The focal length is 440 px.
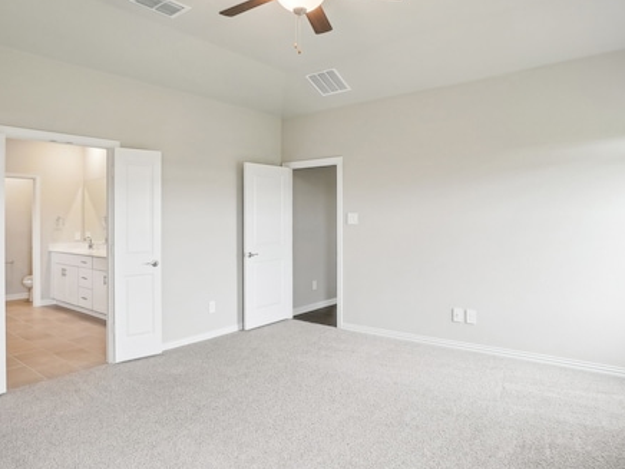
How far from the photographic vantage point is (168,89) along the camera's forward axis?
452cm

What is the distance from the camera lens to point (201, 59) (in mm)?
4197

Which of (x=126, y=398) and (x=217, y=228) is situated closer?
(x=126, y=398)

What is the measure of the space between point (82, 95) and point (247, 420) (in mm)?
3135

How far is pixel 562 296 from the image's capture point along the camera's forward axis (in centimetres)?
399

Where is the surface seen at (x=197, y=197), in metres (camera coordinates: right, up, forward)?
(-1.30, 0.42, 4.82)

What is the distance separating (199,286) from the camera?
4875mm

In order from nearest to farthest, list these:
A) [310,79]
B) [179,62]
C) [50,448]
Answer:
[50,448]
[179,62]
[310,79]

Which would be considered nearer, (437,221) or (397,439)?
(397,439)

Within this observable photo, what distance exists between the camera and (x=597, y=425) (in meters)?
2.96

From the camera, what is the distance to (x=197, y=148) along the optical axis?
4.82m

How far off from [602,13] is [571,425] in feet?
9.77

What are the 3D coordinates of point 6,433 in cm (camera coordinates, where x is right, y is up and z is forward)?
(-195, -126, 275)

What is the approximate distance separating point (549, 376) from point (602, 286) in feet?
2.91

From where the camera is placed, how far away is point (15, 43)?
332cm

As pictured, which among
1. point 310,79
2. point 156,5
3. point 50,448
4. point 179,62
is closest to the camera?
point 50,448

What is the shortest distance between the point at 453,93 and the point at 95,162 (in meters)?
5.52

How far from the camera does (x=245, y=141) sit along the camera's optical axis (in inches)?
212

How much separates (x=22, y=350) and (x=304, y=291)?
3.51 metres

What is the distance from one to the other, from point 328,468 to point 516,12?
3532mm

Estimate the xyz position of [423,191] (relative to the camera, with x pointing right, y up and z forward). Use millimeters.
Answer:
(1188, 469, 4733)

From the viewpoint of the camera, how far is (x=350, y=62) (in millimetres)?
4474

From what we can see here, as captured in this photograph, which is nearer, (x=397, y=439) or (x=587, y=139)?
(x=397, y=439)
